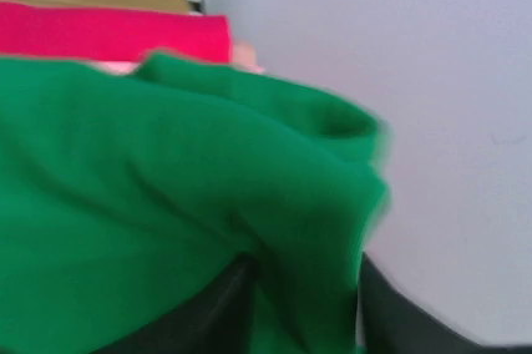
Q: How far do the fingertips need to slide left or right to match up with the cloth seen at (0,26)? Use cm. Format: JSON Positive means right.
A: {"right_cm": -14.0}
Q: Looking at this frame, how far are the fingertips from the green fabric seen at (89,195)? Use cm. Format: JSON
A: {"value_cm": 7.3}
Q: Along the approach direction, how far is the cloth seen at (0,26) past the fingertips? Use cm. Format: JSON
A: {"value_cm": 12.3}
